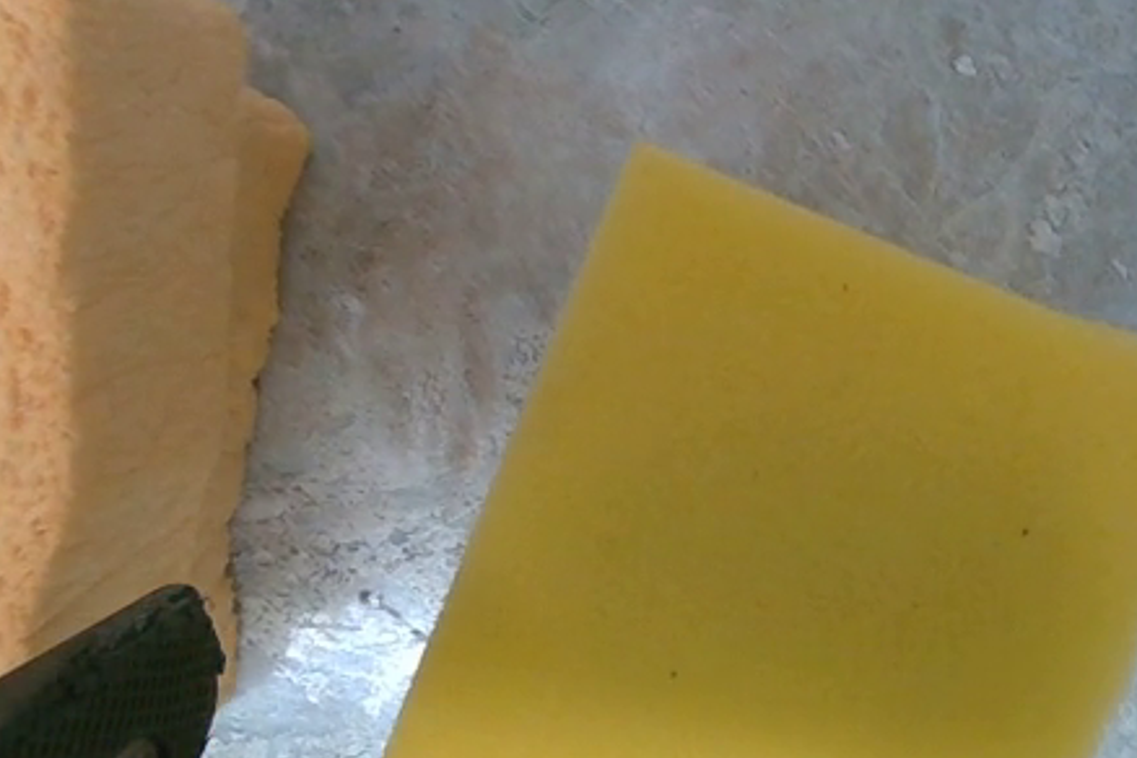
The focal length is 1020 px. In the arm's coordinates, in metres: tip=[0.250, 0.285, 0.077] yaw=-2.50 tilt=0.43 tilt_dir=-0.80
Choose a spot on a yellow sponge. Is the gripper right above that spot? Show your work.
Yellow sponge: pixel (803, 551)
Where the gripper would land: (709, 600)
Offset right in the image ≈ 0.010 m
Offset up in the image ≈ 0.005 m
Image right, in the arm's axes = (cos(yaw), sin(yaw)) = (cos(-2.50), sin(-2.50)) = (-0.801, -0.598)
Image up, in the arm's axes = (-sin(yaw), cos(yaw)) = (0.598, -0.801)
Move = offset right × image right + offset up × image up = 0.010 × (-0.801, -0.598) + 0.005 × (0.598, -0.801) = (-0.005, -0.010) m
New position = tip + move = (0.250, 0.285) + (-0.005, -0.010) = (0.245, 0.275) m
Length of the move = √((-0.005)² + (-0.010)²) = 0.011 m
Lined up (within 0.02 m)? 0.011 < 0.02, so yes
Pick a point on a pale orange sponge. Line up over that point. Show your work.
Pale orange sponge: pixel (24, 294)
Where the gripper would land: (709, 600)
Offset right in the image ≈ -0.067 m
Offset up in the image ≈ 0.032 m
Image right, in the arm's axes = (cos(yaw), sin(yaw)) = (cos(-2.50), sin(-2.50)) = (-0.801, -0.598)
Image up, in the arm's axes = (-sin(yaw), cos(yaw)) = (0.598, -0.801)
Move = offset right × image right + offset up × image up = -0.067 × (-0.801, -0.598) + 0.032 × (0.598, -0.801) = (0.073, 0.014) m
New position = tip + move = (0.250, 0.285) + (0.073, 0.014) = (0.323, 0.299) m
Length of the move = √(0.073² + 0.014²) = 0.074 m
Lined up before moving (within 0.02 m)? 0.074 ≥ 0.02, so no
